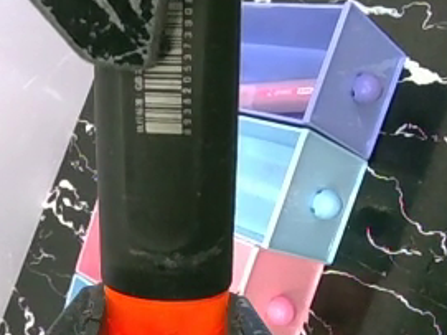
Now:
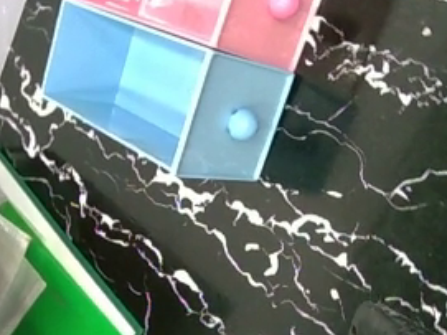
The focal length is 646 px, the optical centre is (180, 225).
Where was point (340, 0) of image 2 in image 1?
[327, 296]
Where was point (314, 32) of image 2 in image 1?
[305, 324]
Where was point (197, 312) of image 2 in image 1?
out of view
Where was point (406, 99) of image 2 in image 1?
out of view
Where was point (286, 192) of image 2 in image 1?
out of view
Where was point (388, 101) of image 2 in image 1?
out of view
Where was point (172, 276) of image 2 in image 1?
out of view
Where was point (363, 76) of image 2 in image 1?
out of view
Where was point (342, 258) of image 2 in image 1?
out of view
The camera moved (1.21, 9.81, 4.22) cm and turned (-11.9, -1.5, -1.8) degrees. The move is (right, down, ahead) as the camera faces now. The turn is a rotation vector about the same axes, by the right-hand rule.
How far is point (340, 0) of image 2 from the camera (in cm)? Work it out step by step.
Same point in image 1: (327, 296)
Lens distortion: small
Corrected for the turn = (327, 296) rotated by (11.9, 1.5, 1.8) degrees = (344, 166)
Shift in y = 166 - 0 = 166 px
Pixels from centre = 166 - 225 = -59 px
Depth = (focal length * move down - pixels from centre * move ahead) / shift = (646 * 9.81 - (-59) * 4.22) / 166 = (6337.26 - (-248.98)) / 166 = 6586.24 / 166 = 39.7 cm
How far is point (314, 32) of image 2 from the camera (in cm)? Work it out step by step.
Same point in image 1: (305, 324)
Lens distortion: small
Corrected for the turn = (305, 324) rotated by (11.9, 1.5, 1.8) degrees = (320, 193)
Shift in y = 193 - 32 = 161 px
Pixels from centre = 193 - 225 = -32 px
Depth = (focal length * move down - pixels from centre * move ahead) / shift = (646 * 9.81 - (-32) * 4.22) / 161 = (6337.26 - (-135.04)) / 161 = 6472.3 / 161 = 40.2 cm
